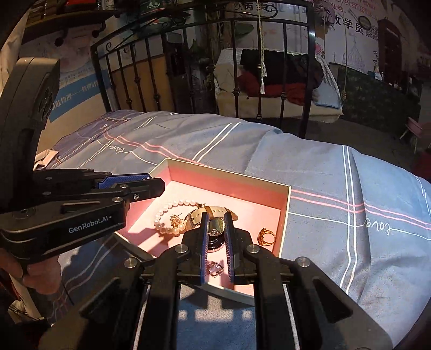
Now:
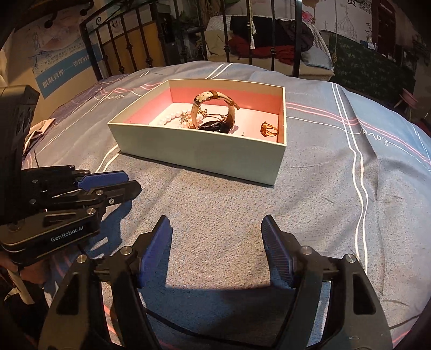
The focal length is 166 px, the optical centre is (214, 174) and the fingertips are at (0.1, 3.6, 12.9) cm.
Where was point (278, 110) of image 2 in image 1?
[281, 206]
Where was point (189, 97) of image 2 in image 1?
[187, 179]
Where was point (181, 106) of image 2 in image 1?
[180, 190]
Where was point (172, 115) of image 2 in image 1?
[169, 204]
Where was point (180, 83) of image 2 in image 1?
[179, 164]
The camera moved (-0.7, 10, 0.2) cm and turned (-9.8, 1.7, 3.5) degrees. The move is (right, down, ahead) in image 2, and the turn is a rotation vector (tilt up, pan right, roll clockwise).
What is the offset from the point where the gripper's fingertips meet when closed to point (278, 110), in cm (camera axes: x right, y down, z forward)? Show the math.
In image 1: (281, 206)
Lens distortion: too large to triangulate
Estimated depth ≈ 23.0 cm
Right of the camera ≈ 9.9 cm
Down from the camera ≈ -9.8 cm
From the fingertips = (right, down, depth) - fingertips = (9.9, -9.8, 23.0) - (0.1, 3.6, 12.9) = (9.8, -13.4, 10.1) cm
Between the fingers? no
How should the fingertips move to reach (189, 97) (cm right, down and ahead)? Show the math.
In image 1: (187, 179)
Lens distortion: too large to triangulate
Estimated depth ≈ 26.8 cm
Right of the camera ≈ -4.5 cm
Down from the camera ≈ -13.5 cm
From the fingertips = (right, down, depth) - fingertips = (-4.5, -13.5, 26.8) - (0.1, 3.6, 12.9) = (-4.6, -17.1, 13.9) cm
Between the fingers? no
